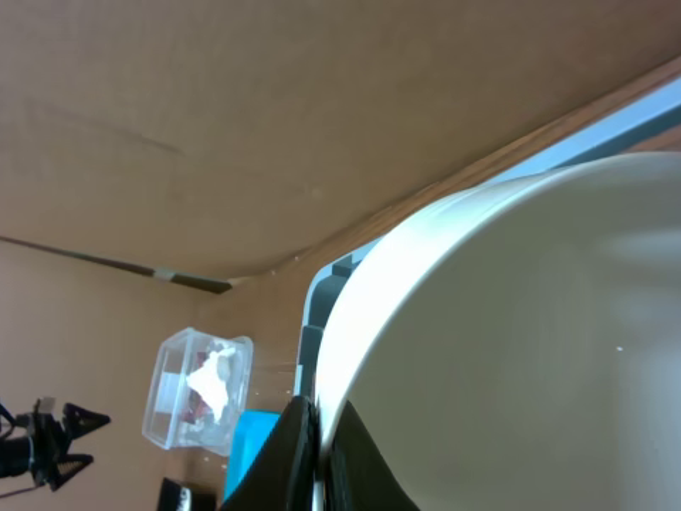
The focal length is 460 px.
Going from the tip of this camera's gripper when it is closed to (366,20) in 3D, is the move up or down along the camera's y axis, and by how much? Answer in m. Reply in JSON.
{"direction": "up", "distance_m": 0.169}

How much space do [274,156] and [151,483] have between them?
104.2cm

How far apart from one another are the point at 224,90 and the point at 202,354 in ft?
1.89

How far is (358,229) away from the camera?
53.7cm

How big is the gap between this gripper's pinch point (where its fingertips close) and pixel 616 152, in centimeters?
15.0

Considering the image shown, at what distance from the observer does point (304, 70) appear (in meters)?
0.31

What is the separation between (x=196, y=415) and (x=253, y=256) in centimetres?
31.8

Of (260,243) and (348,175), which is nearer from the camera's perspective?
(348,175)

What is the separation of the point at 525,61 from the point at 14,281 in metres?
1.18

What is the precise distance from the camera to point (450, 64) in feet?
0.95

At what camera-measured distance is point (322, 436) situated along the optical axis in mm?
79

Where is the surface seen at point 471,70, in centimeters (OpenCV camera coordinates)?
(8.2, -11.7, 29.2)

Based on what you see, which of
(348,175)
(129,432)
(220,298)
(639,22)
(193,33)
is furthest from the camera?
(129,432)

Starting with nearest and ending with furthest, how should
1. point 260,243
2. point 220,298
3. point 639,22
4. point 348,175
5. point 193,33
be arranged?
point 639,22 → point 193,33 → point 348,175 → point 260,243 → point 220,298

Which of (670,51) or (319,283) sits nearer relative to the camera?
(670,51)

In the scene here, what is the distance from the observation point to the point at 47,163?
491mm

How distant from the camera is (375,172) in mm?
426

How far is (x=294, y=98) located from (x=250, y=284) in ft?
1.84

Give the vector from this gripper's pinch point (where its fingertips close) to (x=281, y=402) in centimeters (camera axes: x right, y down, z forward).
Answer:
(-7.1, 15.4, 49.3)

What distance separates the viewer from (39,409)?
75.5 centimetres

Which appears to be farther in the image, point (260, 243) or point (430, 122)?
point (260, 243)

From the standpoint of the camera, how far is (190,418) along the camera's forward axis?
805 mm

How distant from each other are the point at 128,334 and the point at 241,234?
2.352ft

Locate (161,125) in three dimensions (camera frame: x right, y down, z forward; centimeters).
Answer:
(-15.4, -11.1, 38.7)

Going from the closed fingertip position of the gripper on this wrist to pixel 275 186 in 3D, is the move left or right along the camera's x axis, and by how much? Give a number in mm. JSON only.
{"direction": "left", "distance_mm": 63}

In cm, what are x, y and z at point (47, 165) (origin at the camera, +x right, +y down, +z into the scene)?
(-32.4, -10.0, 49.1)

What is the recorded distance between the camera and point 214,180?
0.48 meters
